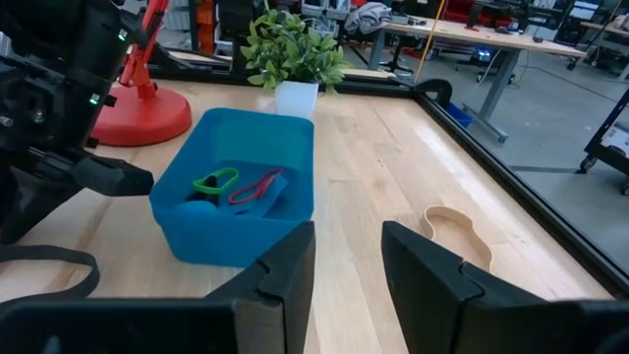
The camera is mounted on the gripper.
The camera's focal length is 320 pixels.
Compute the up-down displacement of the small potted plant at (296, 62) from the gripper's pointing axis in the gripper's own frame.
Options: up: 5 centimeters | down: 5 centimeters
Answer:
up: 5 centimeters
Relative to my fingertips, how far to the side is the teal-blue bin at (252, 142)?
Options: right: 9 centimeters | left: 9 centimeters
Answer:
left: 9 centimeters
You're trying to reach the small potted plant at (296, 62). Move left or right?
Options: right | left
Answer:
left
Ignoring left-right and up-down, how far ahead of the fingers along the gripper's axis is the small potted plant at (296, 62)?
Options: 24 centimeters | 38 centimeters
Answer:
38 centimeters
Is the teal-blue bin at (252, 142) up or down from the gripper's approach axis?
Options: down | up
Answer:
down
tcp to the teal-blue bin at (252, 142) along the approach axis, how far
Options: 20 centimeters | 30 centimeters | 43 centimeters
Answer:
30 centimeters
